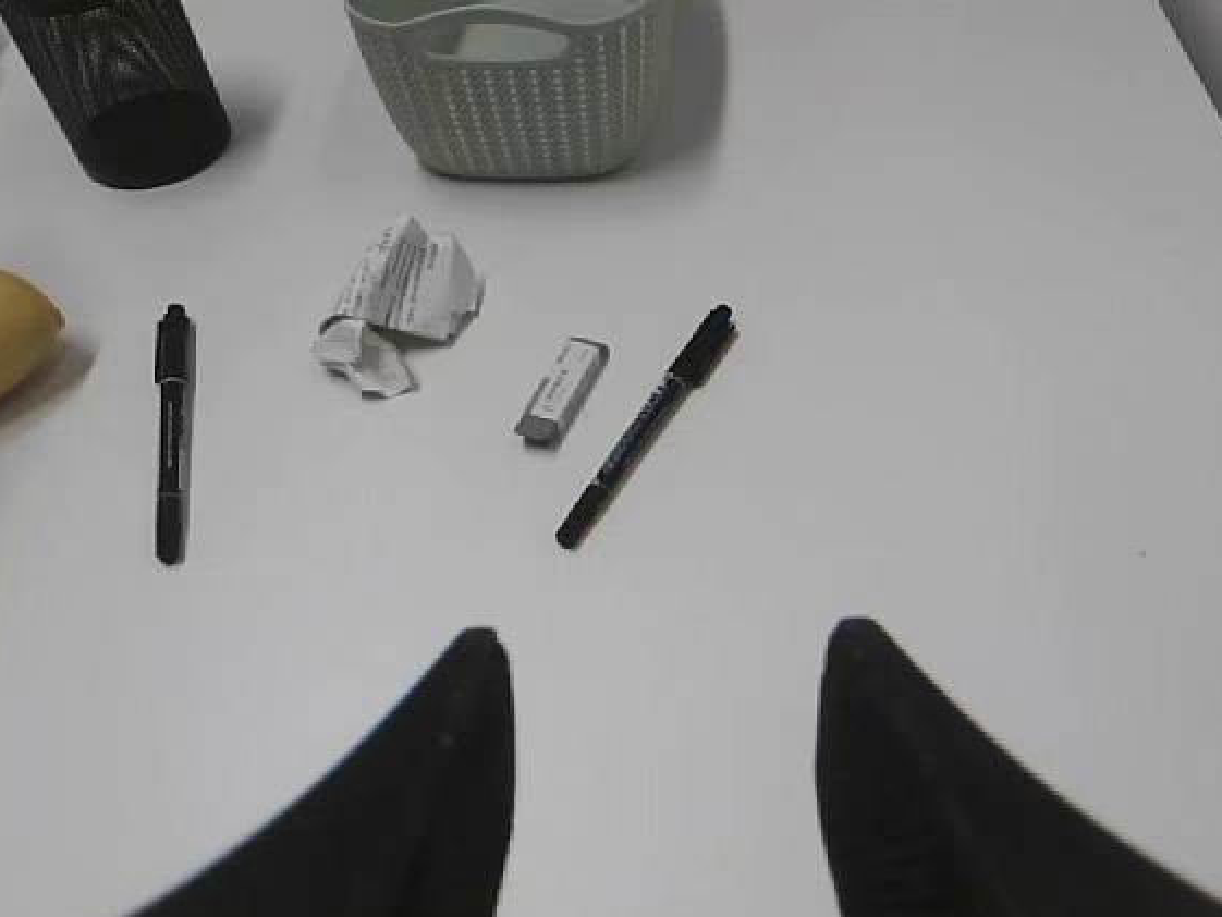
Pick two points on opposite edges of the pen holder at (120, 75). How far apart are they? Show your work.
True size ≈ 7.4 cm
Edge pixels: (53, 108), (195, 37)
Size in pixels = √((195 - 53)² + (108 - 37)²) = 159 px
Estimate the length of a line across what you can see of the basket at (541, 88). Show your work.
True size ≈ 13.1 cm
Edge pixels: (377, 89), (658, 89)
Size in pixels = 658 - 377 = 281 px
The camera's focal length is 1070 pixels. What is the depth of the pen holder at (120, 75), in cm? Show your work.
Depth = focal length × true size / size in pixels = 1070 × 7.4 / 159 = 49.8 cm
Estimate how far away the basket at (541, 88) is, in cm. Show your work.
Depth = focal length × true size / size in pixels = 1070 × 13.1 / 281 = 49.9 cm
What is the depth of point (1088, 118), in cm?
55.5
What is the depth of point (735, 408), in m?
0.443
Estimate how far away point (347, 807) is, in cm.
8.2
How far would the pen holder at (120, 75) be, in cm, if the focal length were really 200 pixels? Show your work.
Depth = focal length × true size / size in pixels = 200 × 7.4 / 159 = 9.3 cm
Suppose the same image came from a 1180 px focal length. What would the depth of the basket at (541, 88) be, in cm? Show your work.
Depth = focal length × true size / size in pixels = 1180 × 13.1 / 281 = 55.0 cm
